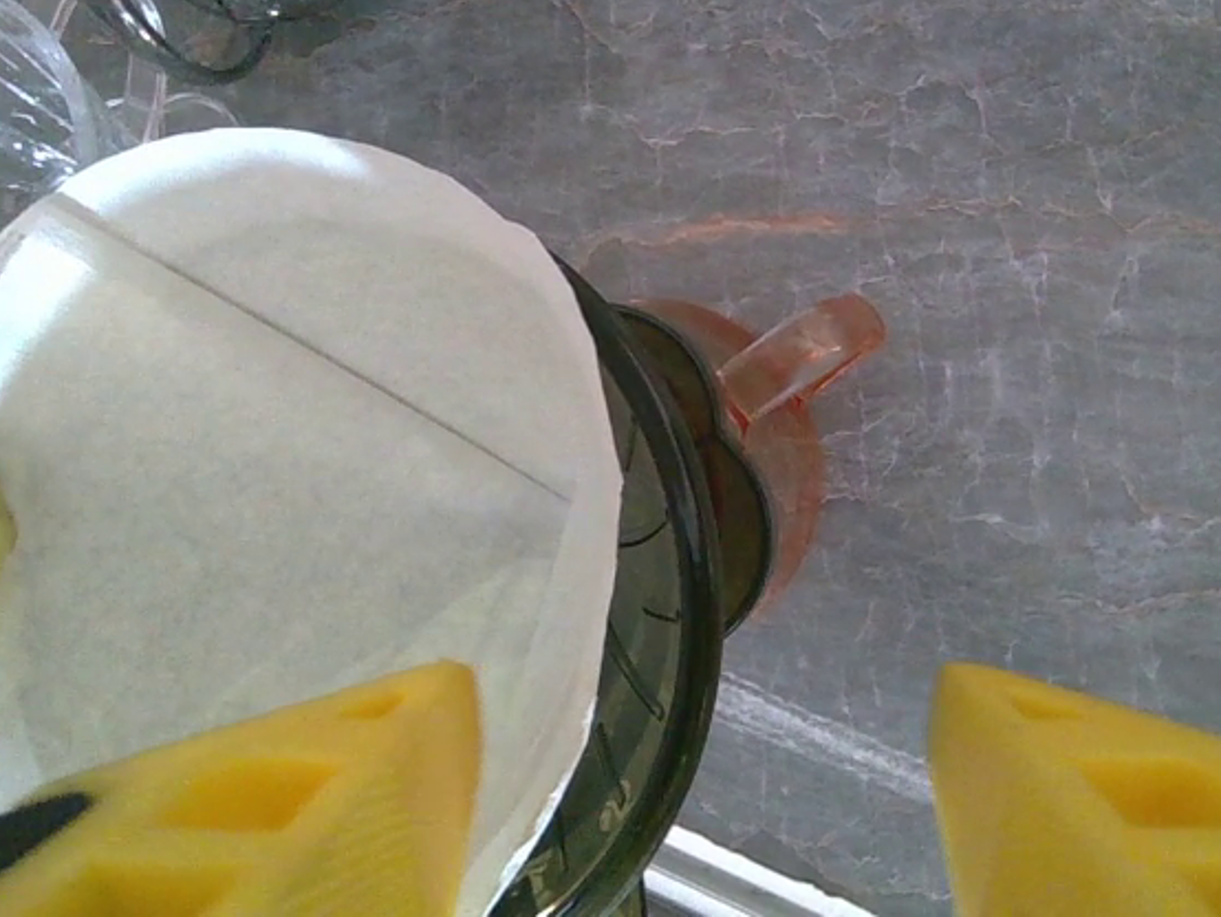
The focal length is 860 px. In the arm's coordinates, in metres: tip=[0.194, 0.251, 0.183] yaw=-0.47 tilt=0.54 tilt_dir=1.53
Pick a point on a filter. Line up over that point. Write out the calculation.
Filter: at (276, 433)
Going straight down, the gripper lands at: (723, 681)
Error right in the picture ~ -0.055 m
Error up in the picture ~ 0.029 m
Picture right, in the arm's axes = (cos(yaw), sin(yaw)) = (cos(-0.47), sin(-0.47)) = (0.892, -0.453)
Picture up, in the arm's axes = (-sin(yaw), cos(yaw)) = (0.453, 0.892)
Move = error right * picture right + error up * picture up = -0.055 * (0.892, -0.453) + 0.029 * (0.453, 0.892) = (-0.036, 0.051) m
Target = tip + move = (0.194, 0.251) + (-0.036, 0.051) = (0.158, 0.302) m
Length of the move = sqrt((-0.036)**2 + 0.051**2) = 0.062 m
Lined up before the move (within 0.02 m)? 0.062 >= 0.02, so no
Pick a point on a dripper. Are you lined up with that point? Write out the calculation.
Dripper: at (673, 565)
Going straight down, the gripper lands at: (723, 681)
Error right in the picture ~ -0.007 m
Error up in the picture ~ 0.013 m
Picture right, in the arm's axes = (cos(yaw), sin(yaw)) = (cos(-0.47), sin(-0.47)) = (0.892, -0.453)
Picture up, in the arm's axes = (-sin(yaw), cos(yaw)) = (0.453, 0.892)
Move = error right * picture right + error up * picture up = -0.007 * (0.892, -0.453) + 0.013 * (0.453, 0.892) = (0.000, 0.015) m
Target = tip + move = (0.194, 0.251) + (0.000, 0.015) = (0.194, 0.266) m
Length of the move = sqrt(0.000**2 + 0.015**2) = 0.015 m
Lined up (within 0.02 m)? 0.015 < 0.02, so yes
